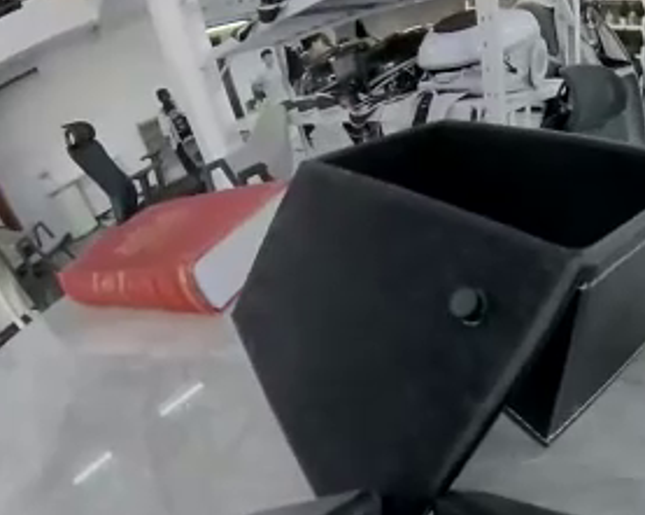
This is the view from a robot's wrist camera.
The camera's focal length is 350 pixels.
1. If I'm looking through this camera, how far away is the spot at pixel (x=629, y=457)? Don't use digits.
four inches
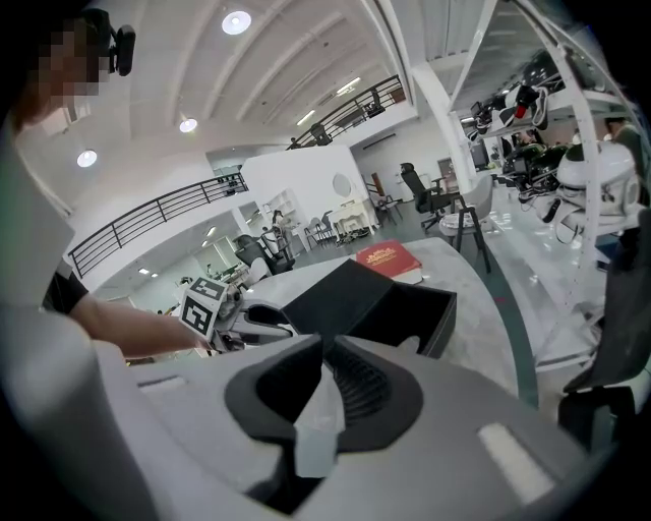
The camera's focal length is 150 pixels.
2. If I'm looking through this camera, how far away is the spot at pixel (x=288, y=212)? Don't use digits.
one hundred eighty-eight inches
